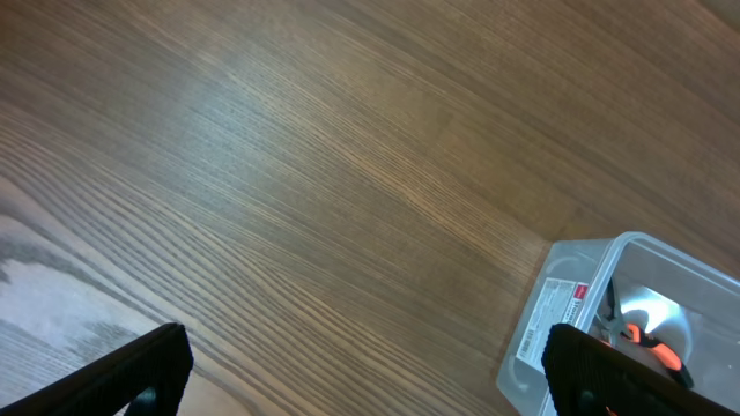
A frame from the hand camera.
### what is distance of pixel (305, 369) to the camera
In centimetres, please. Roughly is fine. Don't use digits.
Thirty-five centimetres

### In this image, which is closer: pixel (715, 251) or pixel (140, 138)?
Pixel (140, 138)

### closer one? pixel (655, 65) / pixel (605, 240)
Pixel (605, 240)

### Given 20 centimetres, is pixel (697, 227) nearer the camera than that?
No

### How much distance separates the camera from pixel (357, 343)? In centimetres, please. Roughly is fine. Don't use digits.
Thirty-five centimetres

